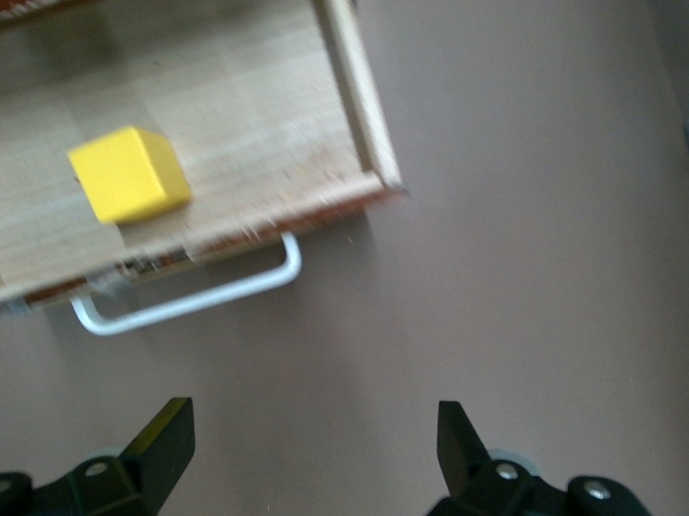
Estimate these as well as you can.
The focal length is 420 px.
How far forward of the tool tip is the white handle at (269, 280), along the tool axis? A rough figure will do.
14 centimetres
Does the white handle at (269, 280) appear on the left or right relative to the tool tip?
left
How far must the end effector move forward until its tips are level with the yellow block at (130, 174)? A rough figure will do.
12 centimetres
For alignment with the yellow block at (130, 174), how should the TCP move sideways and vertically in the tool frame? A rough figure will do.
13 centimetres to the left, 10 centimetres up
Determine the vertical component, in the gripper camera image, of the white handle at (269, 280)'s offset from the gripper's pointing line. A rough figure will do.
3 centimetres up
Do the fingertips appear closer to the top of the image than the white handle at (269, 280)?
no
